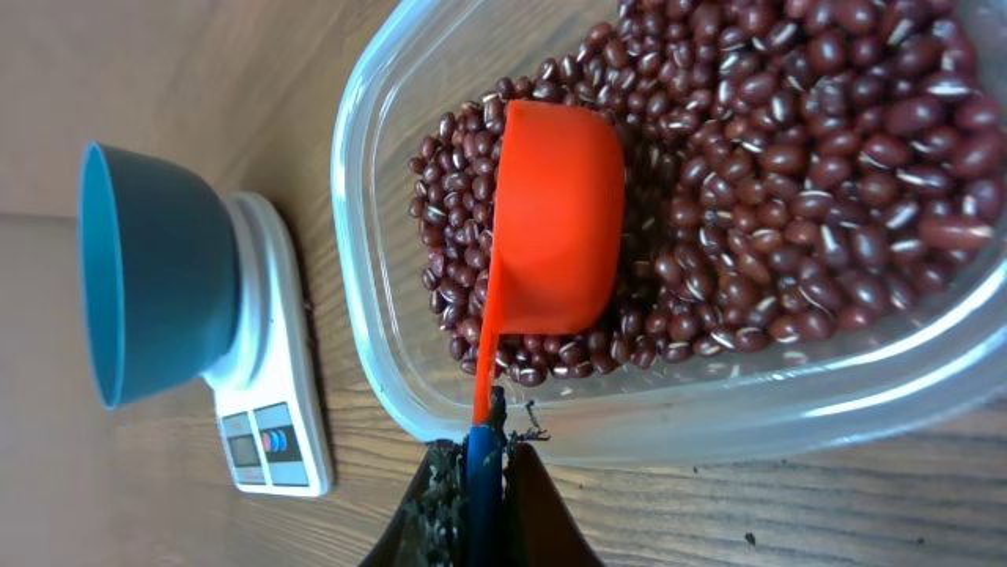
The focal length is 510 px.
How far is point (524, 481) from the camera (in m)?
0.074
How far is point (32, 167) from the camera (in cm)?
72.6
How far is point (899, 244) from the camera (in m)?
0.089
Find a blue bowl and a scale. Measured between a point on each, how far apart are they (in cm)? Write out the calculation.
Blue bowl: pixel (159, 252), depth ≈ 27.4 cm
Scale: pixel (260, 378), depth ≈ 34.6 cm
Offset across the image ≈ 8.4 cm
Depth offset = 34.6 − 27.4 = 7.2 cm
Straight-line distance = √(offset across the image² + depth offset²) = √(8.4² + 7.2²) = 11.1 cm
